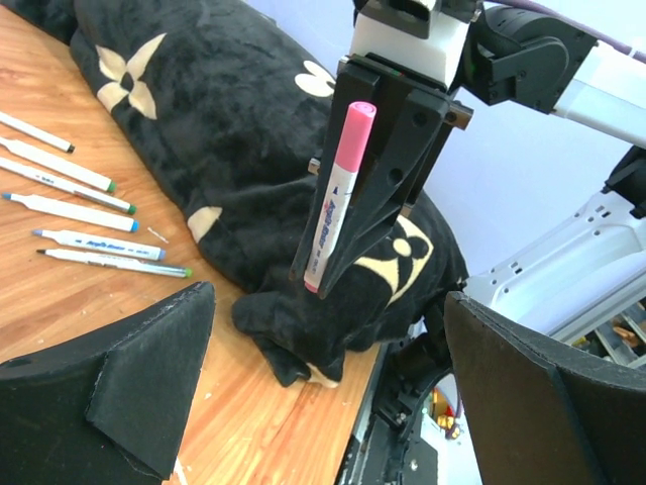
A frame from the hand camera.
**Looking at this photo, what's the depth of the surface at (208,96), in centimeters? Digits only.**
45.8

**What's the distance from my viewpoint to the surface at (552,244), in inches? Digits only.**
17.1

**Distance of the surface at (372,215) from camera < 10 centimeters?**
No.

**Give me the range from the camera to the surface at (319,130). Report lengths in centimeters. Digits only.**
45.6

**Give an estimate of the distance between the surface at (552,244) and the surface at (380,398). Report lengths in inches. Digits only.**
10.5

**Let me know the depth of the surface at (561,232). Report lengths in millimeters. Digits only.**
436

